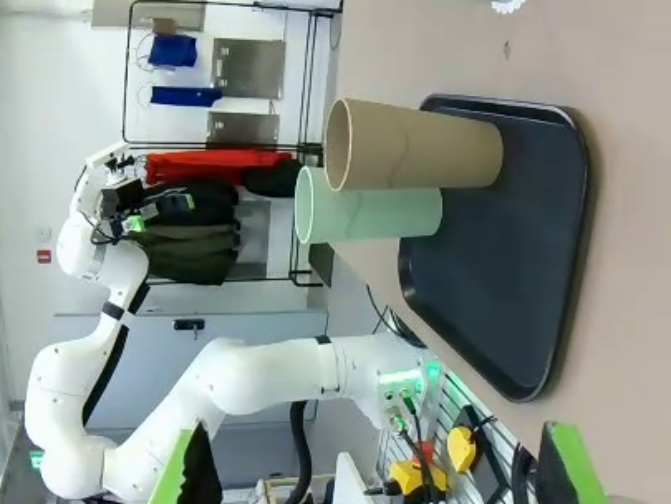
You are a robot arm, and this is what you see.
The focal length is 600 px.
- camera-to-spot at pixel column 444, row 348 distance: 26.8 inches.
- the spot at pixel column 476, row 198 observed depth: 24.0 inches.
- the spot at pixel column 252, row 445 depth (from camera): 201.2 inches.
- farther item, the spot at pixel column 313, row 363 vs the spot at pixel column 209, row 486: The spot at pixel column 313, row 363.
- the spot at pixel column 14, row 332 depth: 168.2 inches.
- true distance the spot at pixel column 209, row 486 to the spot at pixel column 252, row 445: 208.5 inches.
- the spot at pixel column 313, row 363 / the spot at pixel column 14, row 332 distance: 163.7 inches.
